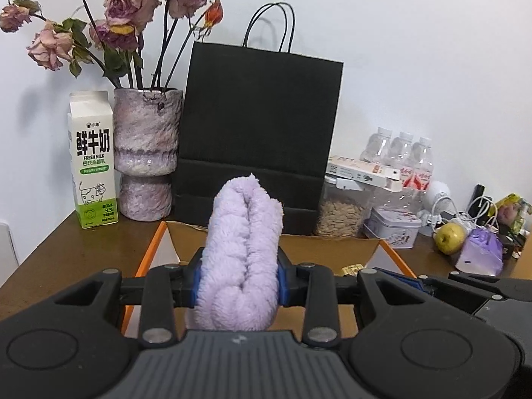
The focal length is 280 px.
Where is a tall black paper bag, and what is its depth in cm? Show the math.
Position in the image: (259, 112)
Edges: (179, 129), (328, 152)
Apparent span = sqrt((328 - 179)^2 + (152 - 129)^2) = 151 px
Real span ≈ 24.9 cm
Distance = focal length * real span / apparent span = 280 * 24.9 / 151 = 46.2 cm
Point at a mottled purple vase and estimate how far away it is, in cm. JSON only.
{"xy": [146, 117], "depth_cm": 42.3}
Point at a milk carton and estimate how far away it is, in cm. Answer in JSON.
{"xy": [89, 117], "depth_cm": 38.9}
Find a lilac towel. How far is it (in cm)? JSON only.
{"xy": [238, 287], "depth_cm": 10.8}
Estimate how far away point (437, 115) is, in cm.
54.4
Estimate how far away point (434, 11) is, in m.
0.46
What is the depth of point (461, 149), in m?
0.57
